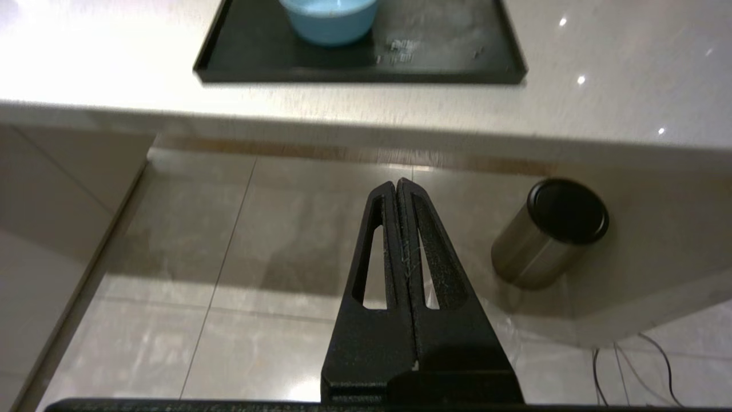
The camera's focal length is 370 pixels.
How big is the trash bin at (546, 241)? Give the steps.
Physical size: about 35.7 cm
Opposite edges: (516, 285), (585, 186)
Apparent size = sqrt((585 - 516)^2 + (285 - 186)^2) = 121 px
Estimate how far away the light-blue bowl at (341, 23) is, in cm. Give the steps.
Physical size: about 9.5 cm
Opposite edges: (290, 23), (372, 23)
Apparent size = 372 - 290 = 82 px
Depth = focal length * physical size / apparent size = 370 * 9.5 / 82 = 42.9 cm
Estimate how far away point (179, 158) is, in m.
1.446
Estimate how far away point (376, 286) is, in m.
1.160
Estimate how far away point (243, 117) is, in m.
0.391
